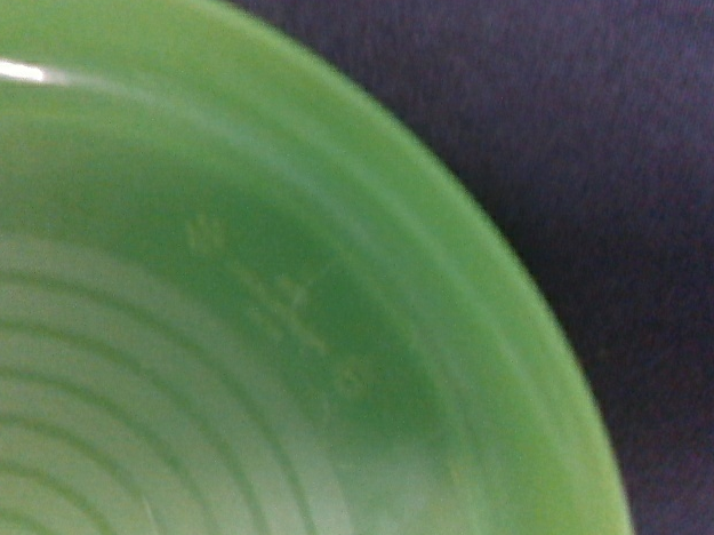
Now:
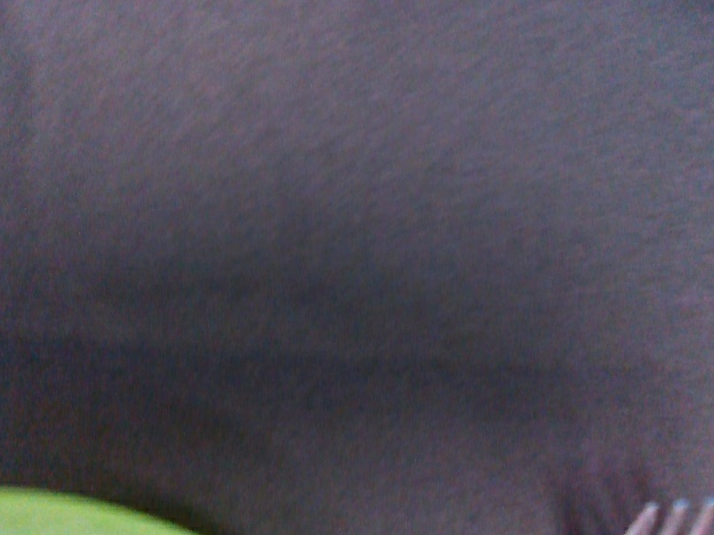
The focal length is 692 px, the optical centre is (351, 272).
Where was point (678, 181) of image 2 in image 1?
out of view
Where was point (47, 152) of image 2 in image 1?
out of view
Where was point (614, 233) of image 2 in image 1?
out of view
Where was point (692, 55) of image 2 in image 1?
out of view
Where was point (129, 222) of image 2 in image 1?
out of view
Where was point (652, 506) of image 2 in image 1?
out of view
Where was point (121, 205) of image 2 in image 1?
out of view
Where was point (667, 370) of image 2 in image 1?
out of view
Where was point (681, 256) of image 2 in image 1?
out of view
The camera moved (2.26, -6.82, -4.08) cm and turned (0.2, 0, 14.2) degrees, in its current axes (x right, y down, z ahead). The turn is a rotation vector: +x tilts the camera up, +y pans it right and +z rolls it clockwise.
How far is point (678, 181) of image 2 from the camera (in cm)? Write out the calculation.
Match in image 1: out of view, so can't triangulate
Depth by eye ≈ 14.8 cm
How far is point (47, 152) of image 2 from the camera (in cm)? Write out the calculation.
Match in image 1: out of view, so can't triangulate
Depth by eye ≈ 15.1 cm
